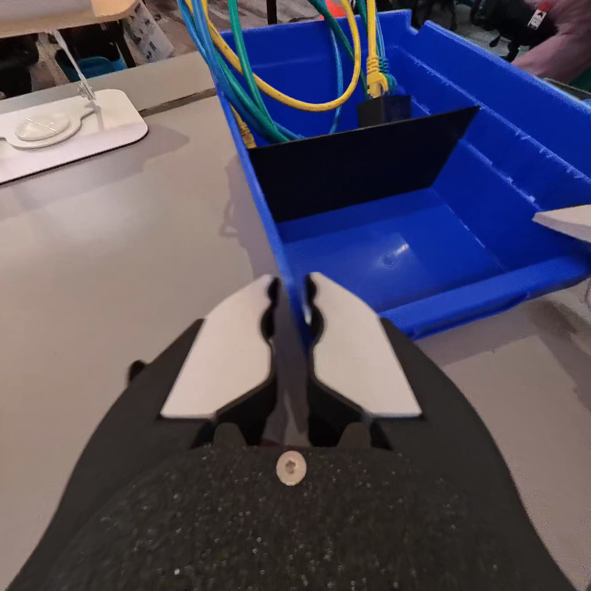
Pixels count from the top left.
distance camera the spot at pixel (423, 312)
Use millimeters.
About 135 millimeters.
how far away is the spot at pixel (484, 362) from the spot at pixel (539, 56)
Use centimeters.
About 199.7 centimeters.
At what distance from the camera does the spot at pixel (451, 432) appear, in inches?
About 2.3 inches.
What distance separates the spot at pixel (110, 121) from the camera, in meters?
About 0.336 meters.
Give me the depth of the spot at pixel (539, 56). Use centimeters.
About 126.0 centimeters.
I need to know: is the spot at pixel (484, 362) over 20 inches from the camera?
No.
